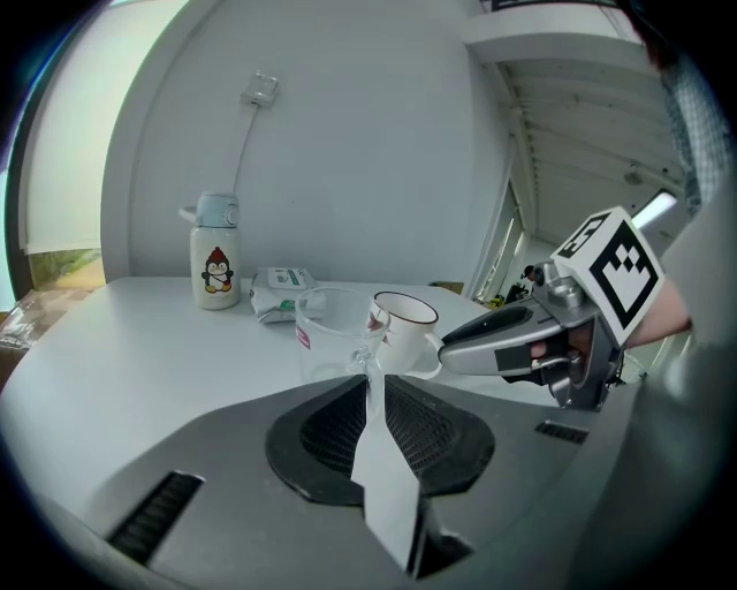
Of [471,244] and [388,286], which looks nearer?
[388,286]

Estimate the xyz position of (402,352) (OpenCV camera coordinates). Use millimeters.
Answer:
(33, 61, 173)

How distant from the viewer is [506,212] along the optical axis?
203.1cm

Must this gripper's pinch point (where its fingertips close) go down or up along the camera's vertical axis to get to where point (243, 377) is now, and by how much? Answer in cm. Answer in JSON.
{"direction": "down", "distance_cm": 3.5}

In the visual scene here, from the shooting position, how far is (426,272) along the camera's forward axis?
3.234 feet

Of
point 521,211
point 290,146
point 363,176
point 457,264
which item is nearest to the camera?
point 290,146

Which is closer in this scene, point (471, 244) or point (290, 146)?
point (290, 146)

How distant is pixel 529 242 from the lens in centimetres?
324.5

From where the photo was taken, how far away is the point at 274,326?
0.24 metres

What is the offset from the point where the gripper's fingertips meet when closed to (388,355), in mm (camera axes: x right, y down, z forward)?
(11, 12, 66)

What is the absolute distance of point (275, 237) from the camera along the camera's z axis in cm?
45.0

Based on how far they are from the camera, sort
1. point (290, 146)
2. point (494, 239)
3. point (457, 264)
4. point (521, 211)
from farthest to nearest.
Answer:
point (521, 211) > point (494, 239) > point (457, 264) > point (290, 146)

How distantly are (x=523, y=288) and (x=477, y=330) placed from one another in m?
5.13

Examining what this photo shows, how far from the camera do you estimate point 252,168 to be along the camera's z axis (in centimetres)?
33.7

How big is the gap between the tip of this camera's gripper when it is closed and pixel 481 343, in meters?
0.08

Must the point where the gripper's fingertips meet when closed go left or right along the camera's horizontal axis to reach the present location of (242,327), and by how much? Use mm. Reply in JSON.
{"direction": "left", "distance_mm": 191}

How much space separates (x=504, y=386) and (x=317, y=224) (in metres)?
0.60

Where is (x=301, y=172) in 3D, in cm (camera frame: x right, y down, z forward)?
(-19.5, -34.2, 41.2)

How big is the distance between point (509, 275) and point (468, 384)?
4833 mm

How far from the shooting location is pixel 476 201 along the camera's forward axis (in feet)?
3.45

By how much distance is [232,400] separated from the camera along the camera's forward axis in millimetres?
122

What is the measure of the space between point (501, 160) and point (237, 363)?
6.799ft

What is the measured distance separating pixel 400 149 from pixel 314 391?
0.78 meters

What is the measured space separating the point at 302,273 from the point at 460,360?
0.31 m

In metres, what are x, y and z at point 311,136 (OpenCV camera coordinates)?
(-0.166, -0.443, 0.377)

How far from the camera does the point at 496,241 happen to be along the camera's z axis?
2210 millimetres

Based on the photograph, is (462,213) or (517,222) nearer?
(462,213)
